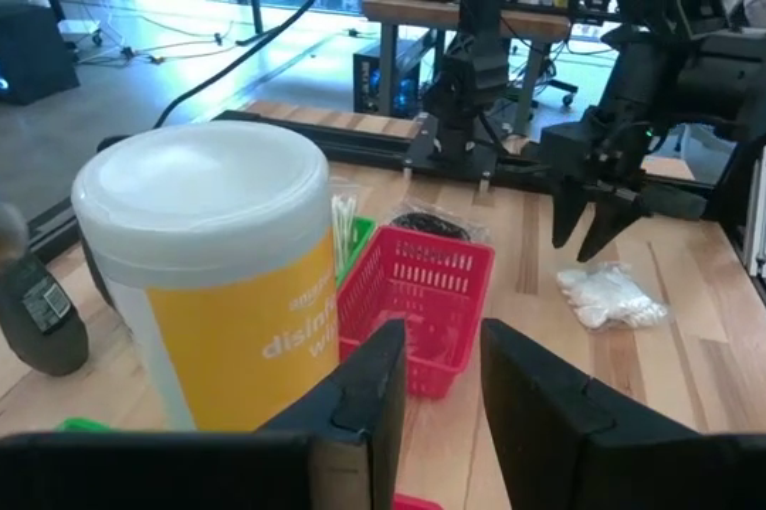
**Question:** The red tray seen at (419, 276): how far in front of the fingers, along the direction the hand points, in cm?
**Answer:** around 33.4 cm

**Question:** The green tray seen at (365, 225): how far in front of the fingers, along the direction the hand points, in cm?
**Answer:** around 34.5 cm

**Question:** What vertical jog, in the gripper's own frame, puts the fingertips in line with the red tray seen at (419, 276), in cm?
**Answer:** down 12.0 cm

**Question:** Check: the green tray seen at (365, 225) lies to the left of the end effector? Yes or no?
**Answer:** yes

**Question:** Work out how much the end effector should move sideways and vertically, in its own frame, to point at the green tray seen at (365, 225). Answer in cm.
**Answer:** left 5.3 cm, down 7.0 cm

